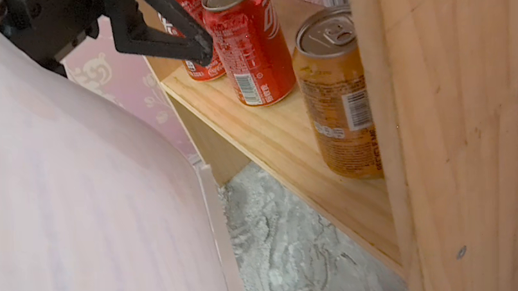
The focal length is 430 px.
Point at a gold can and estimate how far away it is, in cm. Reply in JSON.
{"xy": [328, 53], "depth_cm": 27.6}
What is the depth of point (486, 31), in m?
0.197
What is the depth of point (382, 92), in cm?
18.4
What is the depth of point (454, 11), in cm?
17.9
